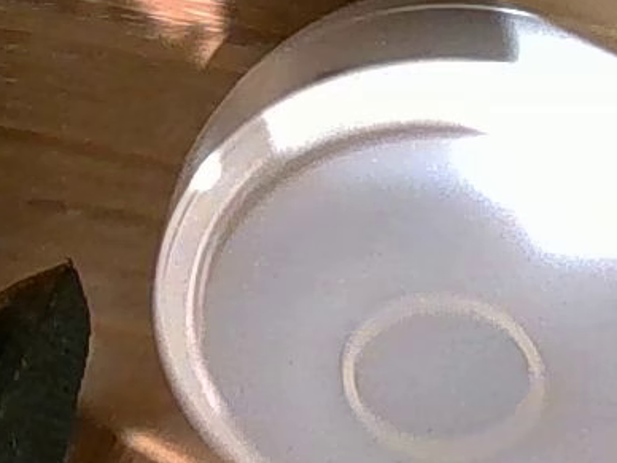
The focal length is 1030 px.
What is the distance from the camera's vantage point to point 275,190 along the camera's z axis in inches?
5.45

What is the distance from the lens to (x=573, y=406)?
0.145 m

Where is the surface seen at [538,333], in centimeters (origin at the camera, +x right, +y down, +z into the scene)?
(3.2, 1.4, 14.0)

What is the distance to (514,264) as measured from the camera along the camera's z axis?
0.137 m

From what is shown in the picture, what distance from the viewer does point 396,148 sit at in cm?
13.4

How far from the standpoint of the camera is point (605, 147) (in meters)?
0.130

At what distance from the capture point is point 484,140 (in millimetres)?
131

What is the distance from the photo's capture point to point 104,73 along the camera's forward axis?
7.40 inches

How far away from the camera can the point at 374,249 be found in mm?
139

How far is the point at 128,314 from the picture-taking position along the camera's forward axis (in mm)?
212
